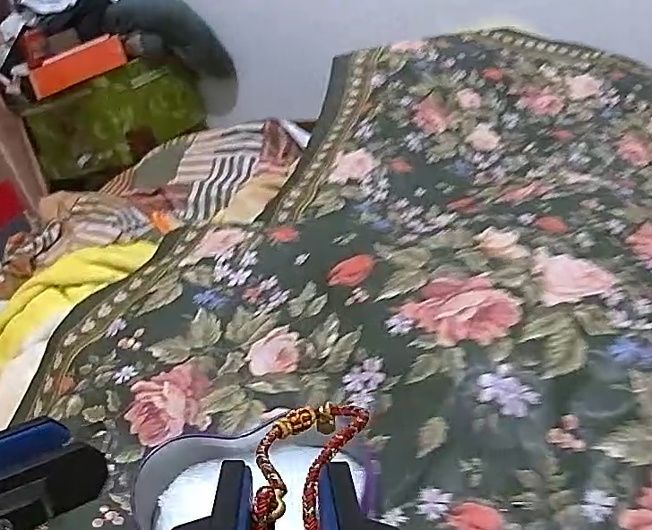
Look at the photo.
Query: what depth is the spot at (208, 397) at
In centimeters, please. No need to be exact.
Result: The camera is 29 cm from the spot at (208, 397).
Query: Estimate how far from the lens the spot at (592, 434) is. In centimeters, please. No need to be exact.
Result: It's roughly 22 cm from the lens.
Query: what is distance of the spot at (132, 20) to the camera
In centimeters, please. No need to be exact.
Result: The camera is 145 cm from the spot at (132, 20).
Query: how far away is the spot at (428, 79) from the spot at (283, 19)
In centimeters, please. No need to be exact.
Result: About 106 cm apart.
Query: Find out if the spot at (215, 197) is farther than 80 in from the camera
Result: no
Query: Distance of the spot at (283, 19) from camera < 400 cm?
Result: yes
